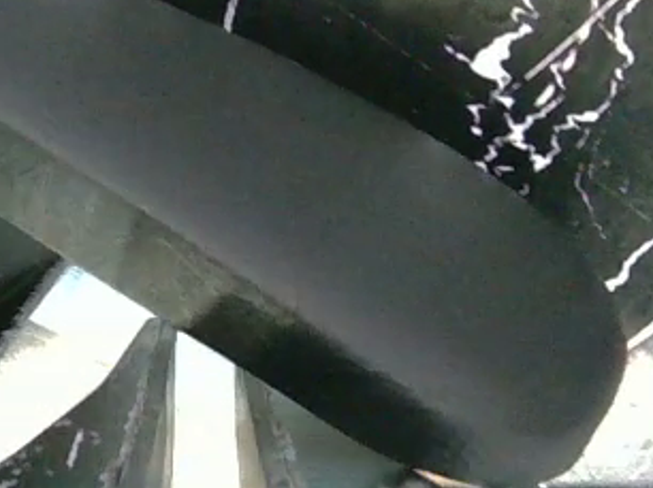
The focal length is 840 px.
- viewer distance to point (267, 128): 10.9 centimeters
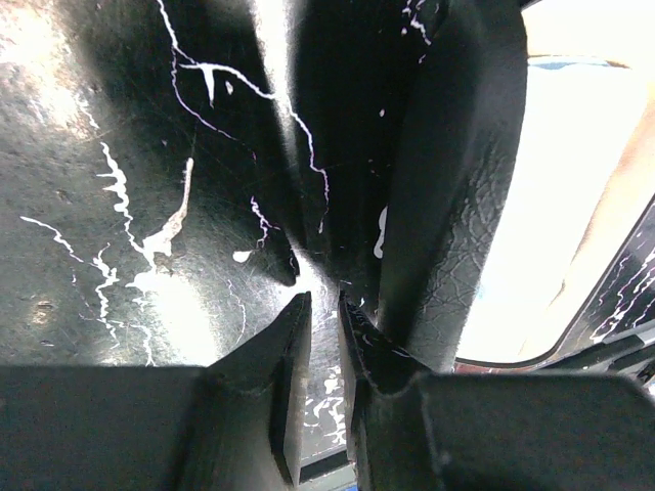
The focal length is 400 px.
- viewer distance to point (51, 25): 7.8 centimeters
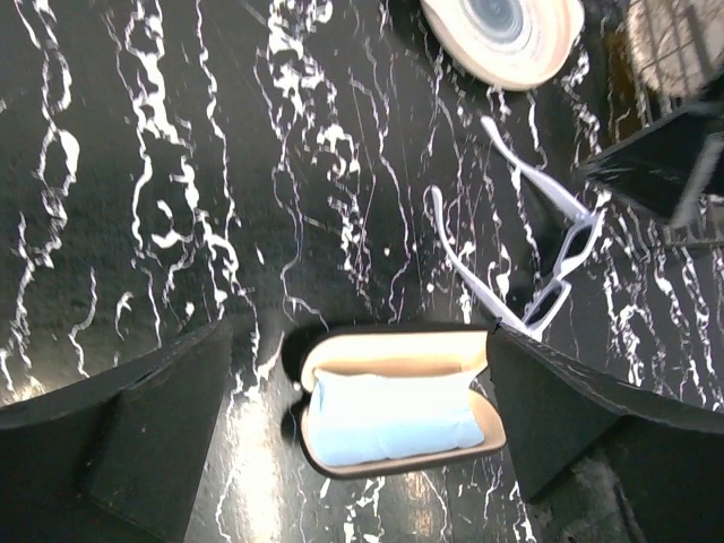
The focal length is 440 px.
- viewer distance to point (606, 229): 48.0 centimeters
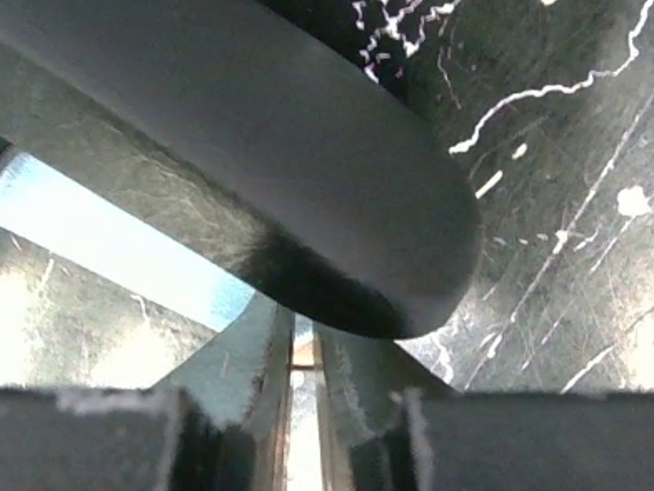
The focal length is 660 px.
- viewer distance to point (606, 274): 15.1 centimeters
